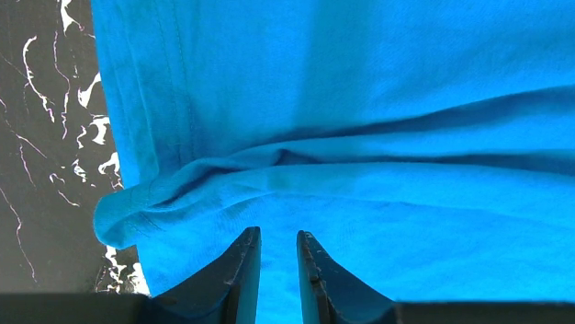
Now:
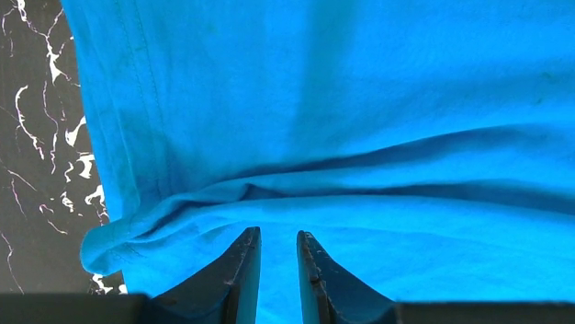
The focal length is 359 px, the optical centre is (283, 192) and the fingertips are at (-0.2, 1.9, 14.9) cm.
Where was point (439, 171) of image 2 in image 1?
[503, 139]
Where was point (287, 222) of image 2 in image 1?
[321, 194]
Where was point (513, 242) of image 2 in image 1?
out of view
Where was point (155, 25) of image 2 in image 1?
out of view
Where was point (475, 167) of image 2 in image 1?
[546, 134]
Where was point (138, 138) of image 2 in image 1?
[158, 97]
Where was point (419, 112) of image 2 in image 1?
[486, 67]
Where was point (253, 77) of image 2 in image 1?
[293, 25]
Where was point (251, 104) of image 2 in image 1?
[289, 58]
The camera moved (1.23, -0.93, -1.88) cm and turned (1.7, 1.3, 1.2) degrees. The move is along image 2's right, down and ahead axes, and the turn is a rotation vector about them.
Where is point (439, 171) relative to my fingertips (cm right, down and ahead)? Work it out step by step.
In image 1: (503, 139)
Lens distortion: small
Without the rotation = (503, 139) rotated by (-1.7, -1.3, -1.2) degrees = (490, 146)
Disparity in x = 490 - 439 = 51 px
Pixels from centre = 490 - 283 = 207 px
Depth = (focal length * move right - pixels from centre * move ahead) / disparity = (359 * 1.23 - 207 * (-1.88)) / 51 = (441.57 - (-389.16)) / 51 = 830.73 / 51 = 16.3 cm
Right of the camera = (x - centre x) * depth / focal length = (439 - 283) * 16.3 / 359 = 7.1 cm
Down from the camera = (y - centre y) * depth / focal length = (171 - 192) * 16.3 / 359 = -1.0 cm
From the fingertips = (right, down, depth) - fingertips = (7.1, -1.0, 16.3) - (-0.2, 1.9, 14.9) = (7.3, -2.9, 1.4) cm
Would the fingertips close on that exact spot? no
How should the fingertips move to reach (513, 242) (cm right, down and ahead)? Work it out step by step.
In image 1: out of view, so can't triangulate
Estimated depth ~ 17.0 cm
Right of the camera ~ 11.1 cm
Down from the camera ~ 2.4 cm
From the fingertips = (right, down, depth) - fingertips = (11.1, 2.4, 17.0) - (-0.2, 1.9, 14.9) = (11.3, 0.5, 2.1) cm
Would the fingertips close on that exact spot? no
